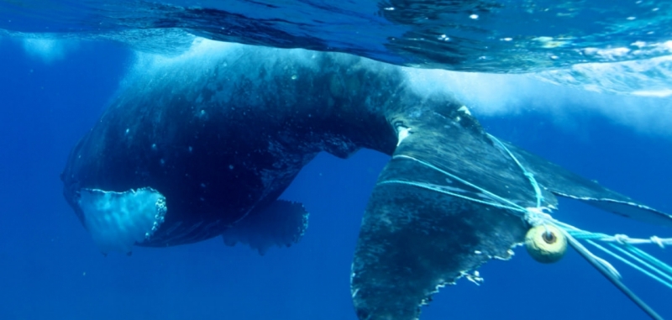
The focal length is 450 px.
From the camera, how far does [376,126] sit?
5.97 meters

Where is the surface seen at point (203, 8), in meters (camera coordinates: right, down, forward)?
(-1.91, -2.19, 6.54)

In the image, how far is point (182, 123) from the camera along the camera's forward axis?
7270 mm

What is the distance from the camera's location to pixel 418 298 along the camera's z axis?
2.97 meters

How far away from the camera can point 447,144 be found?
478cm

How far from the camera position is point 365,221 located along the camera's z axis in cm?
361

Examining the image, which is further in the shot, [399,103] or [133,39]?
[133,39]

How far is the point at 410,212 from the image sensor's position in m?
3.54

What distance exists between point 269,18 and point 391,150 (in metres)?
2.51

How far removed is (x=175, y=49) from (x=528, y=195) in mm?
11277

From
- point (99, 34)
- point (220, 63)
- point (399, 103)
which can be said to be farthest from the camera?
point (99, 34)

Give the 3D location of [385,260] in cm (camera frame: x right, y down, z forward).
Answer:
(36, 72, 323)

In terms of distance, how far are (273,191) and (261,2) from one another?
12.0 feet

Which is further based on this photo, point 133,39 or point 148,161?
point 133,39

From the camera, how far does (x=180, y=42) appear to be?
466 inches

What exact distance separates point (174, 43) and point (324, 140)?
8027 millimetres

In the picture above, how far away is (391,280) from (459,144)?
2.26 meters

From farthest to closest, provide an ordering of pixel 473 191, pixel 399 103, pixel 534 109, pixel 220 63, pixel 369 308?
pixel 534 109
pixel 220 63
pixel 399 103
pixel 473 191
pixel 369 308

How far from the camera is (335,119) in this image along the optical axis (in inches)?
243

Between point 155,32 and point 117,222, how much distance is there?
6613 millimetres

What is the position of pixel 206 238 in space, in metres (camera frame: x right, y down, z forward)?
(-2.76, 1.66, 9.61)

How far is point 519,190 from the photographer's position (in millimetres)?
3982

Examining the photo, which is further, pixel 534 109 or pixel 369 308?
pixel 534 109
